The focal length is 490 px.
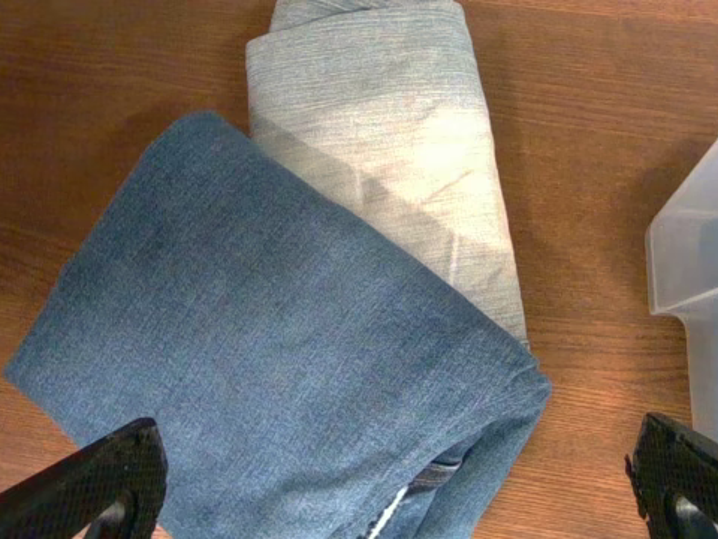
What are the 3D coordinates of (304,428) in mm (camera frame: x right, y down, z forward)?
(-24, 72, 222)

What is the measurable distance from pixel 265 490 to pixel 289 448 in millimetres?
25

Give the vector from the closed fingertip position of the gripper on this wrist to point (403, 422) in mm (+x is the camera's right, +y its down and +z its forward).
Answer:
(11, 31, 109)

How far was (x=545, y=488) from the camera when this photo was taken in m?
0.263

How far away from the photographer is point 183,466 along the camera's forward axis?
0.246 metres

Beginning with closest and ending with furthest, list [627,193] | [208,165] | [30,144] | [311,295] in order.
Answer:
[311,295]
[208,165]
[627,193]
[30,144]

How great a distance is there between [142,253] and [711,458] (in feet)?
0.801

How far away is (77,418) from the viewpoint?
0.254 metres

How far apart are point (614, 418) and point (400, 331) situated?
154 mm

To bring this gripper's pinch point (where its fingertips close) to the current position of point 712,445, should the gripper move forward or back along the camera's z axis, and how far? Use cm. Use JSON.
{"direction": "back", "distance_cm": 2.3}

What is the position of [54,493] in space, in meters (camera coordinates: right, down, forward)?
(-0.042, 0.031, 0.070)

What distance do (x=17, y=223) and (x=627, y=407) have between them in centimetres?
42.0

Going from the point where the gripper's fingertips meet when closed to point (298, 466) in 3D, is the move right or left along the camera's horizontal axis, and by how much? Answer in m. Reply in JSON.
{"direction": "left", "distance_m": 0.035}

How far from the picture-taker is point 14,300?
341 mm

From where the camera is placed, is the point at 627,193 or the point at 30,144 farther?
the point at 30,144

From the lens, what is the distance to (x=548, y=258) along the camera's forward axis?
303 mm

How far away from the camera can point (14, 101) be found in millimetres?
394

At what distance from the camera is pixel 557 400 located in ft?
0.907

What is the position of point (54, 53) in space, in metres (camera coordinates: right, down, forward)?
(-0.239, -0.171, 0.405)

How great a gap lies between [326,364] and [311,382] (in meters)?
0.011

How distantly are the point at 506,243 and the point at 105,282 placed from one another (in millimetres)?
215

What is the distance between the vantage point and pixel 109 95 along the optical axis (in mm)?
386

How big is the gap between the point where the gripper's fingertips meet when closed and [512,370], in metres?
0.118

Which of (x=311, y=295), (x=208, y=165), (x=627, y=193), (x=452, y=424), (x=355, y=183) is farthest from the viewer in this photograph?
(x=627, y=193)

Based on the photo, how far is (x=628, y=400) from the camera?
27.1 centimetres

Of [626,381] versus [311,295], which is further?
[626,381]

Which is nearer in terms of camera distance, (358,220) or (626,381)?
(358,220)
